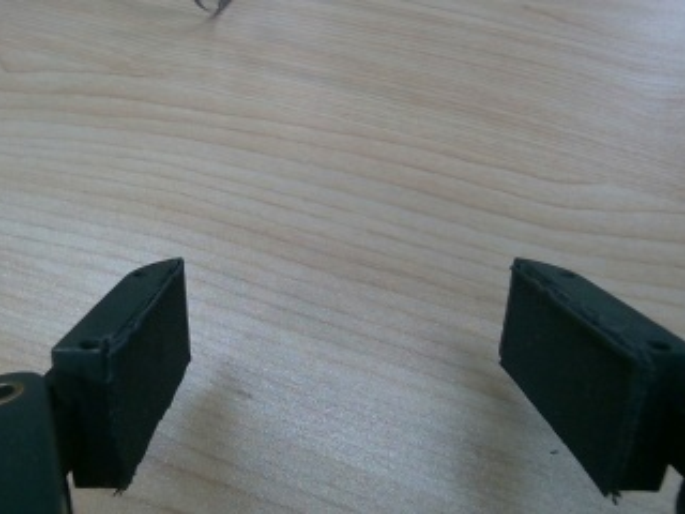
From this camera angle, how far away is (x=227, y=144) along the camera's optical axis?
0.509ft

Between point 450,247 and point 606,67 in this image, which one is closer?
point 450,247

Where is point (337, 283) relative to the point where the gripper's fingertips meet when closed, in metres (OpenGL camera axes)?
(-0.001, -0.001, -0.014)

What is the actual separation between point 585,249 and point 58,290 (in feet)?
0.483

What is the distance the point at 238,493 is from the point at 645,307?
0.110 metres

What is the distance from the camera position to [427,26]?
0.638 feet

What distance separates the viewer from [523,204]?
0.144 metres

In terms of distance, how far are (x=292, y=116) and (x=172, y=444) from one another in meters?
0.112

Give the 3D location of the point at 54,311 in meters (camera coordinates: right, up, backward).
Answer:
(-0.078, -0.015, -0.119)

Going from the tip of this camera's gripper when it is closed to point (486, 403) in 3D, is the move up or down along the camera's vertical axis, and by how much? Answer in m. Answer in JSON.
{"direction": "down", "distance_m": 0.028}

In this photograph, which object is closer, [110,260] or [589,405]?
[589,405]

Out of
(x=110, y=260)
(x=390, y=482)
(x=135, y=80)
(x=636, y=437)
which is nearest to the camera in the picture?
(x=636, y=437)

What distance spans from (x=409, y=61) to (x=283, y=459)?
15.0 centimetres

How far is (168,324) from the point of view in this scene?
8.0cm

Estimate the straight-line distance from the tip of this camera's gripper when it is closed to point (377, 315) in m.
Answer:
0.016

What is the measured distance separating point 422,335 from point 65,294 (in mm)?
97

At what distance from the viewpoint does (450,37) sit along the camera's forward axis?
0.626 ft

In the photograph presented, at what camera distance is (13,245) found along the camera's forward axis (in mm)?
130

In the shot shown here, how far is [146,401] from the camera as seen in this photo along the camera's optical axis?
0.072 metres

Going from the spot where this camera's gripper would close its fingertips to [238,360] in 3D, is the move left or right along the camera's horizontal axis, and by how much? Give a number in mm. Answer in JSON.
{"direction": "left", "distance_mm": 26}

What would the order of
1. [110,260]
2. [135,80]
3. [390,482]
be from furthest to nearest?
[135,80], [110,260], [390,482]

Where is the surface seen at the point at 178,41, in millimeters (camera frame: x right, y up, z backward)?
(-68, 90, -188)

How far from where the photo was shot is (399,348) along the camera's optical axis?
0.385 feet

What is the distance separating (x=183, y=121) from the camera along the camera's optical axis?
0.530 feet

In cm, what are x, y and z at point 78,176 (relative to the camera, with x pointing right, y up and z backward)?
(-8.7, 2.6, -14.6)

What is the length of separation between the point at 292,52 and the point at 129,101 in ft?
0.216
